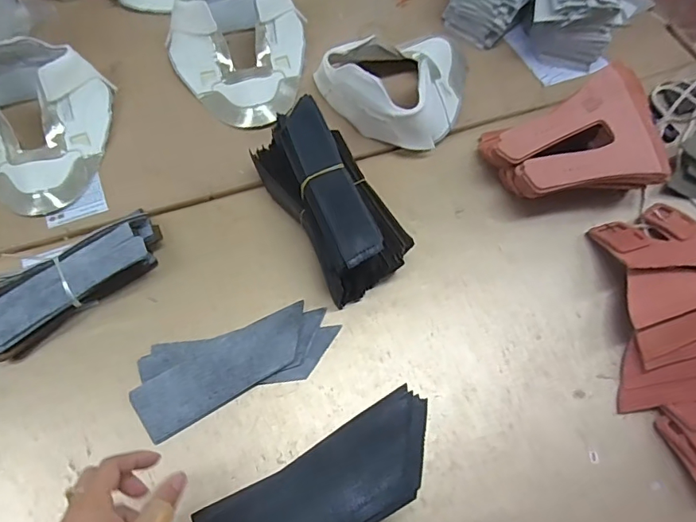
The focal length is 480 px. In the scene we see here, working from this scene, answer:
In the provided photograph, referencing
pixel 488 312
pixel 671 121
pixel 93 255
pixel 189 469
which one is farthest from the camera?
pixel 671 121

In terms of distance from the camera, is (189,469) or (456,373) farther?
(456,373)

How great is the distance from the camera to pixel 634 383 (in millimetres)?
505

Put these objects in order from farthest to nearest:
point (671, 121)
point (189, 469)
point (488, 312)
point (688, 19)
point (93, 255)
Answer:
point (688, 19) → point (671, 121) → point (488, 312) → point (93, 255) → point (189, 469)

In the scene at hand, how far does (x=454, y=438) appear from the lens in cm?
46.9

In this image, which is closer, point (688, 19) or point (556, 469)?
point (556, 469)

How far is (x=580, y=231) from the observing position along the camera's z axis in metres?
0.591

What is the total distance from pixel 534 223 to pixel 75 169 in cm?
55.2

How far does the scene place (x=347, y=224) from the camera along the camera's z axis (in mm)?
465

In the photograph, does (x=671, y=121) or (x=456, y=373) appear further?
(x=671, y=121)

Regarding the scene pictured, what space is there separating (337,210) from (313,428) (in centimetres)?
21.4

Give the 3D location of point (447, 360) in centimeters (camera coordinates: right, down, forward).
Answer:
(10.1, 10.4, 50.7)

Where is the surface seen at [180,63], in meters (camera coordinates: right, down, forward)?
(-0.228, -0.265, 0.652)

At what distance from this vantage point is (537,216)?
1.972 feet

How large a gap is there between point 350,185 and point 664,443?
0.391 metres

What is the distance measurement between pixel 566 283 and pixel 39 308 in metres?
0.562

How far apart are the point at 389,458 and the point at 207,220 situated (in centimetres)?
34.3

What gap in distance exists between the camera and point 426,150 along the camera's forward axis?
61.2 cm

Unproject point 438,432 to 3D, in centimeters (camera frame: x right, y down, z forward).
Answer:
(8.7, 16.9, 47.1)

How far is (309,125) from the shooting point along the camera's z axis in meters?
0.513

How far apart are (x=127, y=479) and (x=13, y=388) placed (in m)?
0.193

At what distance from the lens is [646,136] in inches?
23.01

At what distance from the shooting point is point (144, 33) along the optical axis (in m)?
0.695
